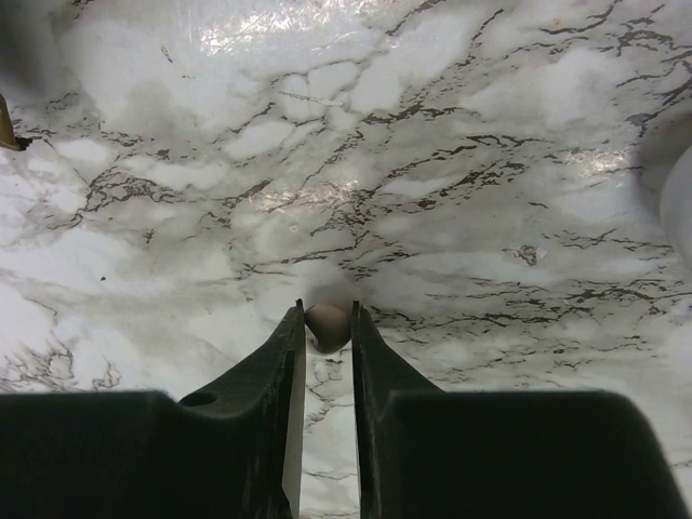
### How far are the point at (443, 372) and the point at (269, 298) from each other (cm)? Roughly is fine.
7 centimetres

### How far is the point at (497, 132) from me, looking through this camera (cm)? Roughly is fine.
11 centimetres

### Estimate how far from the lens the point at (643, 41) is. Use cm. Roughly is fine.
9 centimetres

